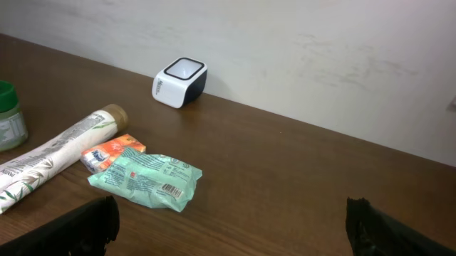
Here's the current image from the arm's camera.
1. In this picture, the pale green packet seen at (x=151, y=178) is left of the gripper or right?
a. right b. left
b.
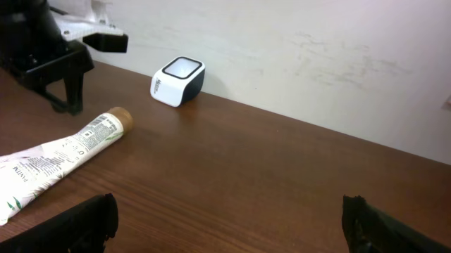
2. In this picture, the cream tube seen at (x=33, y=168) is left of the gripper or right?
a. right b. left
b.
